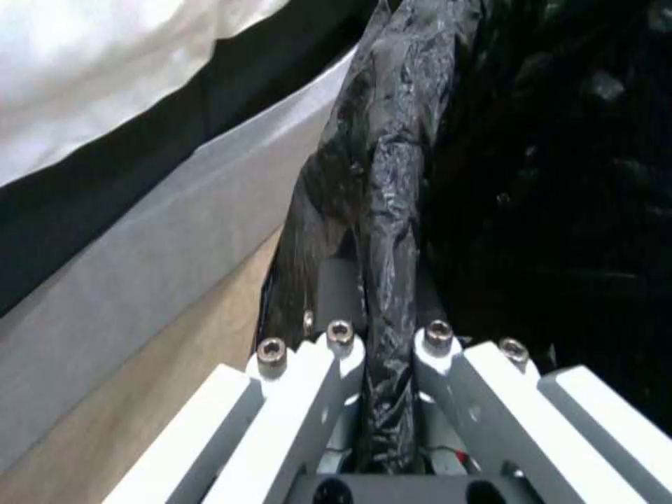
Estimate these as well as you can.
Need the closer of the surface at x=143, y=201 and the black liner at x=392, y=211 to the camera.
the black liner at x=392, y=211

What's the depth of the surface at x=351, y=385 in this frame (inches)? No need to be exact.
3 inches

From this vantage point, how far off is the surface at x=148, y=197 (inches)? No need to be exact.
16 inches

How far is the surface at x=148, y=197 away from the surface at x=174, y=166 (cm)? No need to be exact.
4 centimetres

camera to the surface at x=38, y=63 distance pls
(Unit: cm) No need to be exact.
20 centimetres

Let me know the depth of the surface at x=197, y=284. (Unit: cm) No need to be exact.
52 centimetres

